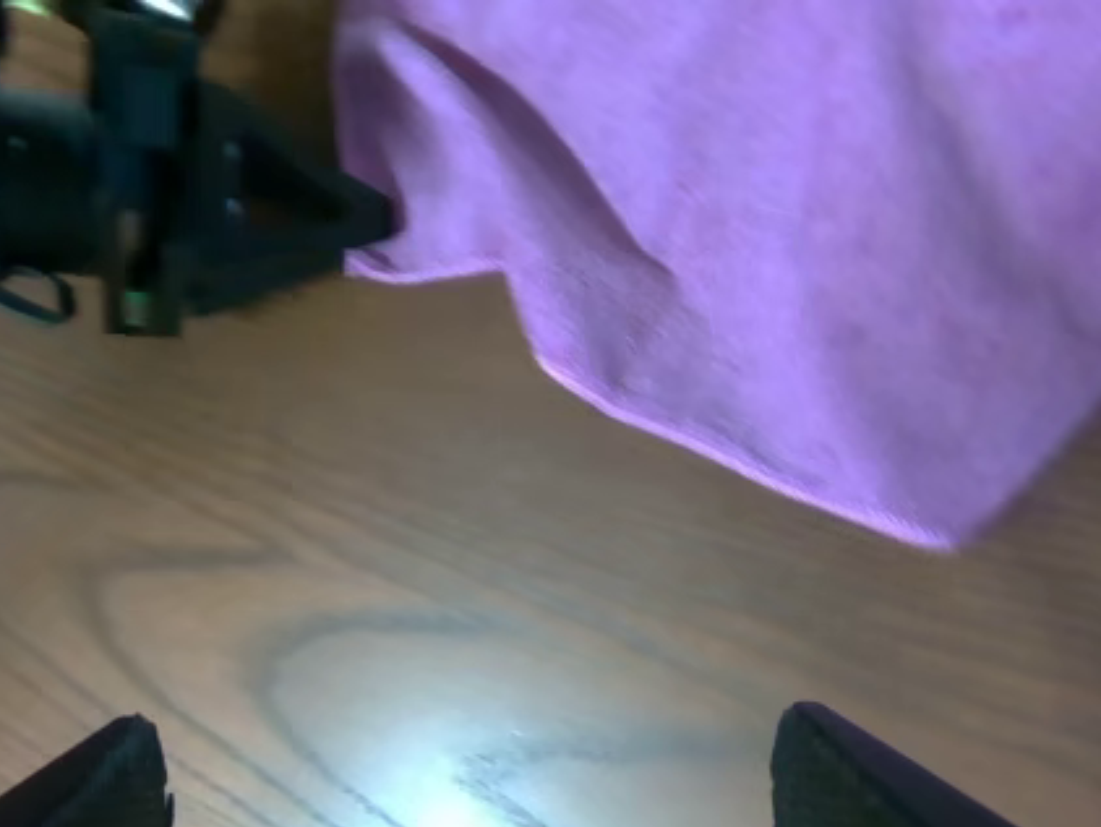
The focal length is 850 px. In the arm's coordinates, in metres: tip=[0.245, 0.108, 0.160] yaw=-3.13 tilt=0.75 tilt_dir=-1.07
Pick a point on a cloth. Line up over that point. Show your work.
Cloth: at (815, 207)
Spot straight below the gripper: (688, 703)
Offset right in the image ≈ 0.047 m
Offset up in the image ≈ 0.147 m
Image right, in the arm's axes = (cos(yaw), sin(yaw)) = (cos(-3.13), sin(-3.13)) = (-1.000, -0.012)
Image up, in the arm's axes = (-sin(yaw), cos(yaw)) = (0.012, -1.000)
Move = offset right × image right + offset up × image up = 0.047 × (-1.000, -0.012) + 0.147 × (0.012, -1.000) = (-0.045, -0.148) m
New position = tip + move = (0.245, 0.108) + (-0.045, -0.148) = (0.200, -0.040) m
Length of the move = √((-0.045)² + (-0.148)²) = 0.155 m
Already lined up (within 0.02 m)? 0.155 ≥ 0.02, so no
